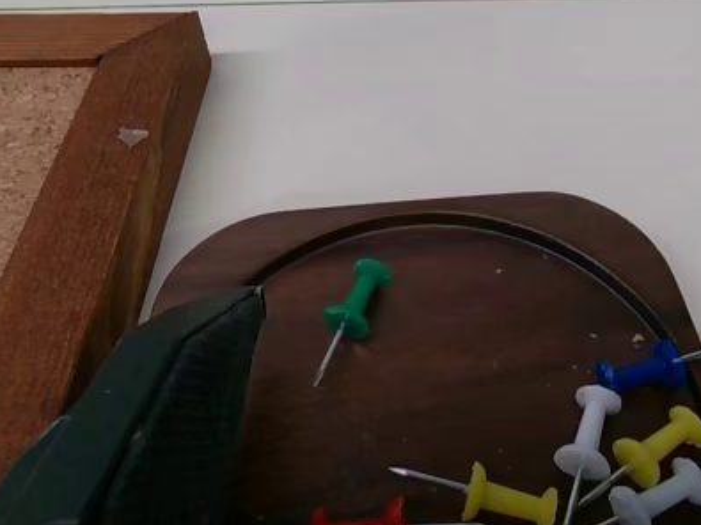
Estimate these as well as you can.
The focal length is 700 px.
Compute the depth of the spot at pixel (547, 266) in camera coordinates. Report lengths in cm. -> 12.9 cm
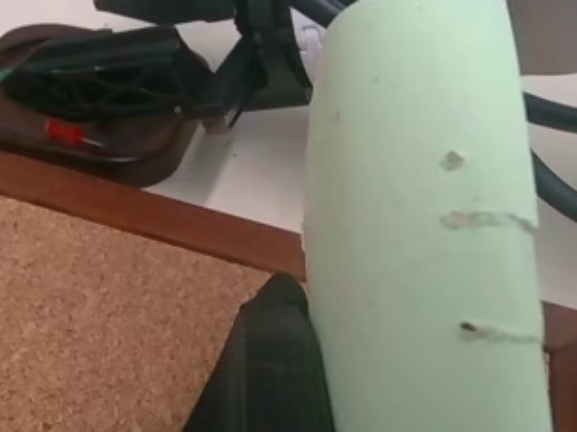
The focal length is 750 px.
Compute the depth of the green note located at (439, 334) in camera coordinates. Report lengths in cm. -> 6.0 cm
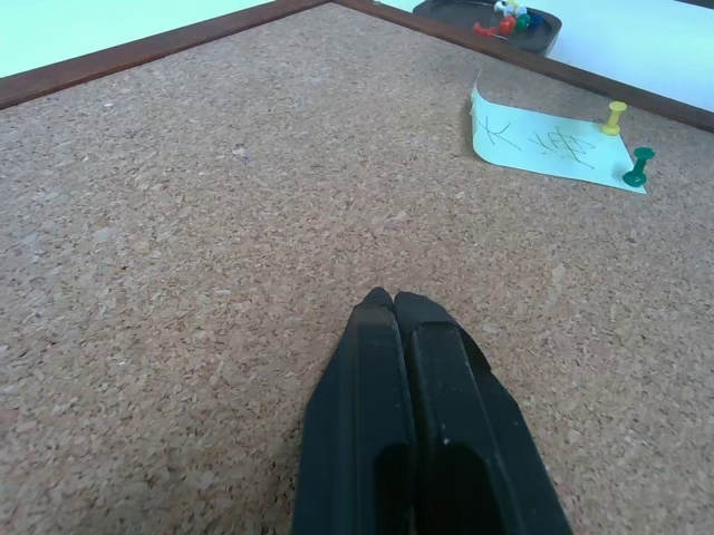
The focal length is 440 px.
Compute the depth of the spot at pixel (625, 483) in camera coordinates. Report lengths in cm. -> 8.6 cm
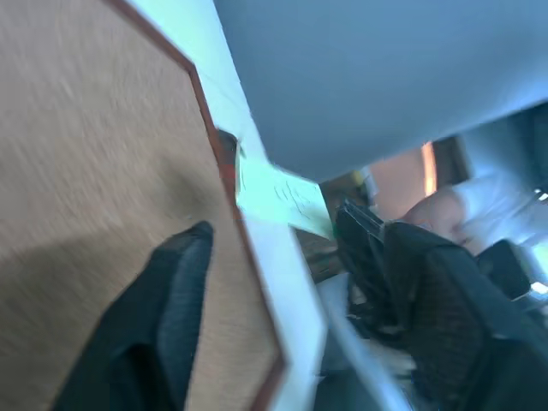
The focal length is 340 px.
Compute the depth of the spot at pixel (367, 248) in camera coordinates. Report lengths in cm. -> 18.1 cm
